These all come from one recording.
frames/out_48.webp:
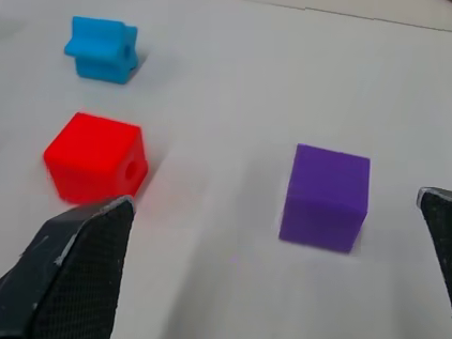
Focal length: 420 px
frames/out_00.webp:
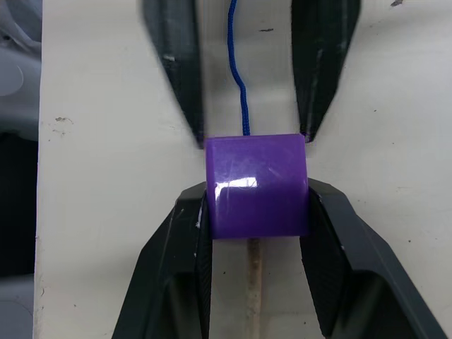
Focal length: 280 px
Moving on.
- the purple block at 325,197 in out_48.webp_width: 2.7 centimeters
